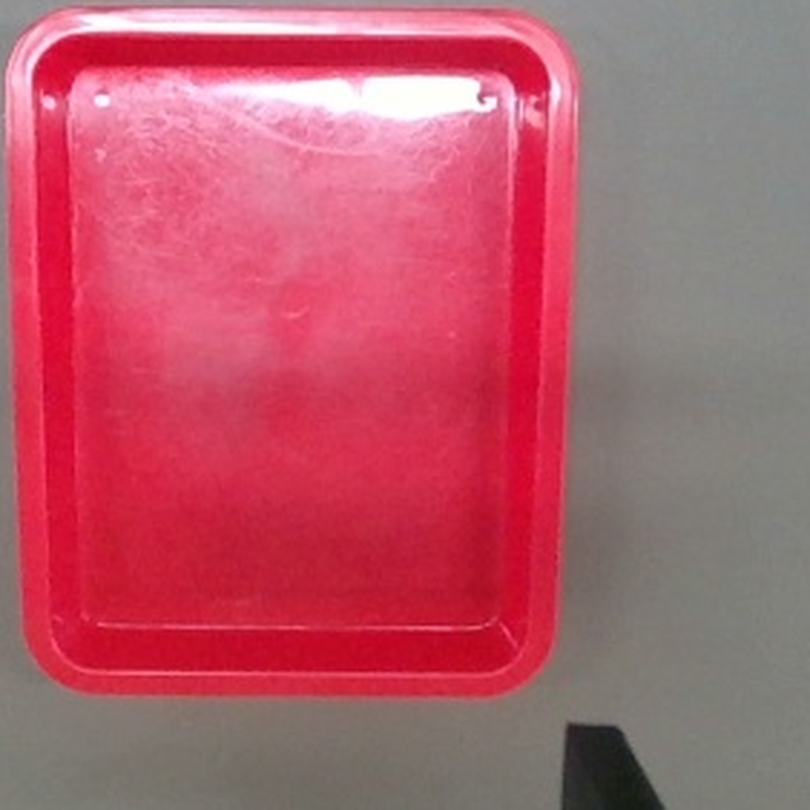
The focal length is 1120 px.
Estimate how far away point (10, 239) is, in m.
0.521
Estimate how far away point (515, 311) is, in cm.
54.8
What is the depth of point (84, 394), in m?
0.559
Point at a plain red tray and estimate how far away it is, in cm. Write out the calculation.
Pixel: (291, 366)
Edge pixels: (292, 12), (292, 693)
Size in the image = 693 - 12 = 681 px
Actual size ≈ 32.8 cm
Depth = focal length * actual size / size in the image = 1120 * 32.8 / 681 = 53.9 cm
